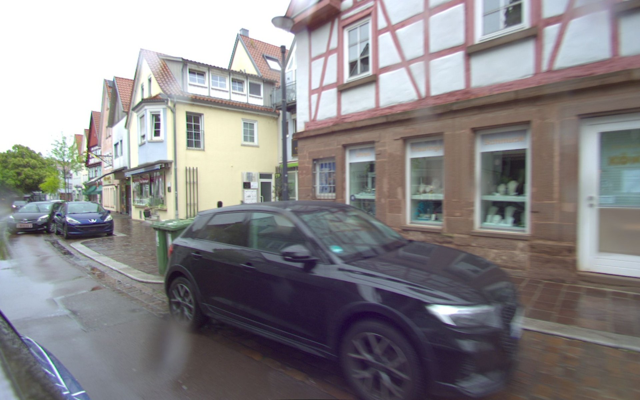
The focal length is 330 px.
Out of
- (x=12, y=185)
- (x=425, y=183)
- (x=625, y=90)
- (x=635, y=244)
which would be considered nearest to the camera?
(x=625, y=90)

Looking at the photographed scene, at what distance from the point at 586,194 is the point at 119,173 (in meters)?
29.8

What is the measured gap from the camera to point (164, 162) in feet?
54.0

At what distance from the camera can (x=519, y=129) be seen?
17.8 feet

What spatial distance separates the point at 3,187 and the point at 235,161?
80557mm

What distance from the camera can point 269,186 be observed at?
67.5 ft

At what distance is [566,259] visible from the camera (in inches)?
190

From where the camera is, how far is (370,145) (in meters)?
7.39

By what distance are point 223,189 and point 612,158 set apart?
54.2 ft

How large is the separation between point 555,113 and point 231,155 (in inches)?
634

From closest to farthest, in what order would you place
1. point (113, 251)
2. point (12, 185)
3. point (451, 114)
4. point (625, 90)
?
point (625, 90)
point (451, 114)
point (113, 251)
point (12, 185)

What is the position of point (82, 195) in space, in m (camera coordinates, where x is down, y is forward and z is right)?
(-0.45, 53.49, -37.43)

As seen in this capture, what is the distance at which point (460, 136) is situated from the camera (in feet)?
19.3

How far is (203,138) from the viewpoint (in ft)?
58.0

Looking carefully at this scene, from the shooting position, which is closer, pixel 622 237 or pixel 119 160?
pixel 622 237

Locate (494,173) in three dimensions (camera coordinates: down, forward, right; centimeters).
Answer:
(-46, 626, 338)

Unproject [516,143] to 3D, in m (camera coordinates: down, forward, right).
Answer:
(-0.88, 5.44, 3.29)

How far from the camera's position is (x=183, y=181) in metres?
17.0

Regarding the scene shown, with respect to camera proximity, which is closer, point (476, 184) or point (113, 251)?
point (476, 184)

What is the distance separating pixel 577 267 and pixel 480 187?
180cm

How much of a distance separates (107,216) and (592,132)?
1592 cm

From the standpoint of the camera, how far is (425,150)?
6.57m

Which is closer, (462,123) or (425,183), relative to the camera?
(462,123)
